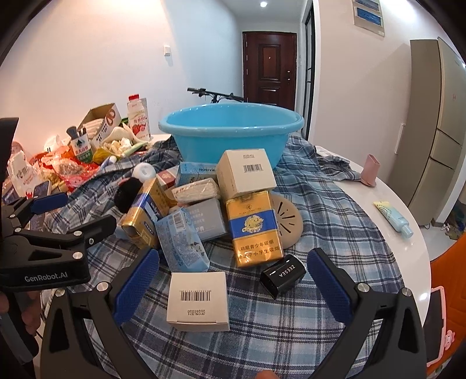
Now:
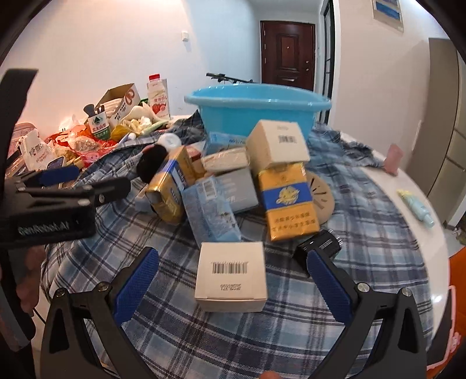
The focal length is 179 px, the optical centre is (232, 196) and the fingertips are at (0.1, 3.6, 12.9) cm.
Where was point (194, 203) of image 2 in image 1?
[166, 235]
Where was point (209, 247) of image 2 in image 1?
[178, 277]
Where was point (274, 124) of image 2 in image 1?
[240, 153]
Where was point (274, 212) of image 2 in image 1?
[240, 241]
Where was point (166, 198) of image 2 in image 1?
[140, 231]
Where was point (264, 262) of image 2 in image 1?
[227, 289]
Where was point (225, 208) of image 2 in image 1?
[194, 238]
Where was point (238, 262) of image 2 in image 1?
[202, 291]
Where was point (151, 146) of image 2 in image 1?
[126, 178]
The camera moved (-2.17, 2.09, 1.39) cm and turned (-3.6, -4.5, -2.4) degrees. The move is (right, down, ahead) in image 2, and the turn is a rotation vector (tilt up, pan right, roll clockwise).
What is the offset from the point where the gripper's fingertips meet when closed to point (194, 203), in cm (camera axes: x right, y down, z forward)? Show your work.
In image 1: (166, 235)
Lens distortion: too large to triangulate
Depth ≈ 18.2 cm
Right of the camera = (x - centre x) * depth / focal length = (194 - 232) * 18.2 / 179 = -3.9 cm
Down from the camera = (y - centre y) * depth / focal length = (203 - 196) * 18.2 / 179 = 0.7 cm
Offset = (right, down, depth) - fingertips = (-3.9, 0.7, 18.2) - (0.1, 3.6, 12.9) = (-4.0, -2.9, 5.3) cm
Between the fingers? no
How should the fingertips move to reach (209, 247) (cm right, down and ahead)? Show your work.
In image 1: (178, 277)
Lens distortion: too large to triangulate
Depth ≈ 13.8 cm
Right of the camera ≈ -1.9 cm
Down from the camera ≈ 4.1 cm
Offset = (right, down, depth) - fingertips = (-1.9, 4.1, 13.8) - (0.1, 3.6, 12.9) = (-2.0, 0.5, 0.9) cm
Between the fingers? maybe
